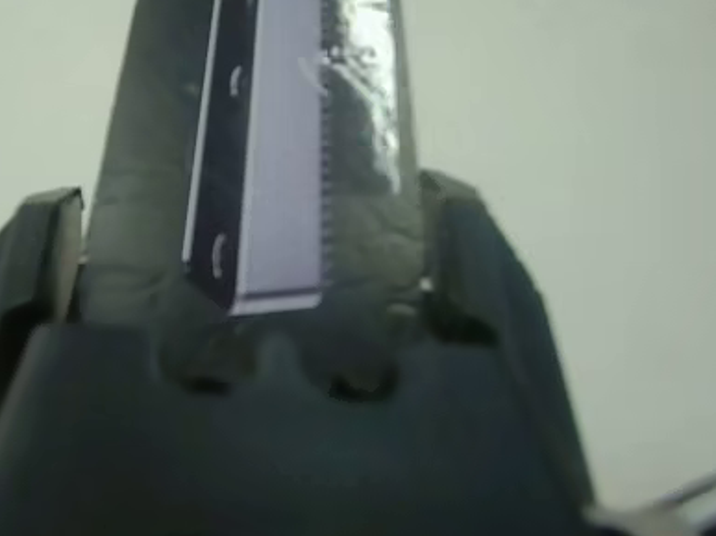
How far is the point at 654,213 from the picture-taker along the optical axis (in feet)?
1.155

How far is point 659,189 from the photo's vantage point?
369 mm

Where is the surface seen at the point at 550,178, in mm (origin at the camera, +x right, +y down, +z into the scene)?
(106, -52, 339)

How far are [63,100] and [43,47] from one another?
0.149 ft

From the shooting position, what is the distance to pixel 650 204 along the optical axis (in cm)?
35.7

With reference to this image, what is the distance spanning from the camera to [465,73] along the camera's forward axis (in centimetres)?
38.0

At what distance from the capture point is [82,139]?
0.236 m

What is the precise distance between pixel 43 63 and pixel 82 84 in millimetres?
25

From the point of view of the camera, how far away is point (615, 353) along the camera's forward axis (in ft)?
0.899

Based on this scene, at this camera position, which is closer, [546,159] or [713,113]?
[546,159]

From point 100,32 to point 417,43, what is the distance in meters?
0.211

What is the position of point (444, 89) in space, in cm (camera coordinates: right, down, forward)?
(5.4, -11.3, 36.0)

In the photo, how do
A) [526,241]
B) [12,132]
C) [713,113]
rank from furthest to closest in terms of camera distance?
[713,113] > [526,241] > [12,132]

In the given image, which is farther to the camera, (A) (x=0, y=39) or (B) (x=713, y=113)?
(B) (x=713, y=113)

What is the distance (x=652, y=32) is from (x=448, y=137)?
0.304 m

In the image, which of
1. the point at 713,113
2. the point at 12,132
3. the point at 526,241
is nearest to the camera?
the point at 12,132

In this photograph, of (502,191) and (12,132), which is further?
(502,191)

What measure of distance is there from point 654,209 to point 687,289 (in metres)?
0.056

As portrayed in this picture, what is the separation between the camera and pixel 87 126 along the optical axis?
0.792ft

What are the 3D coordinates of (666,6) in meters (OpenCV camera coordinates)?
(0.287, -0.249, 0.574)

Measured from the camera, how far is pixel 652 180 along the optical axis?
1.222 ft

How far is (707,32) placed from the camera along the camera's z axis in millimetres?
563

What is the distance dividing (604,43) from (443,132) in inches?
9.01
